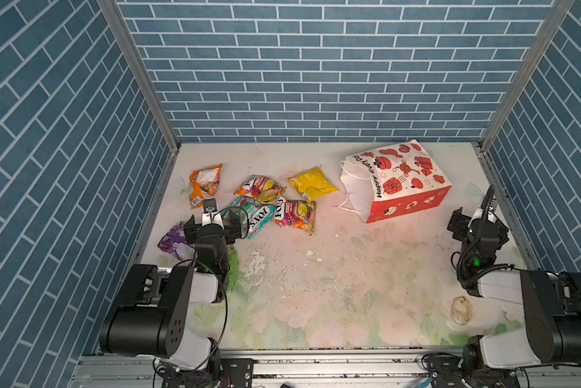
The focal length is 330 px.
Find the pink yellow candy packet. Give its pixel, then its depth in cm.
(300, 213), 97.0 cm
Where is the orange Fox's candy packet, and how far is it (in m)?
(263, 189), 1.058 m
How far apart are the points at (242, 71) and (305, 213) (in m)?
0.498
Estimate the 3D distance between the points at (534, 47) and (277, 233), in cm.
95.2
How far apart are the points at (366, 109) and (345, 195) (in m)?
0.318
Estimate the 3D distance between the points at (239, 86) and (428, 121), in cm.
69.1
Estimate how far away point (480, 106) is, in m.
1.158
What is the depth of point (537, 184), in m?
0.989
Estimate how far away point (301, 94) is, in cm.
112.2
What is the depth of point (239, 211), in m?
0.999
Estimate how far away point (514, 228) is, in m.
1.046
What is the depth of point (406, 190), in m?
0.951
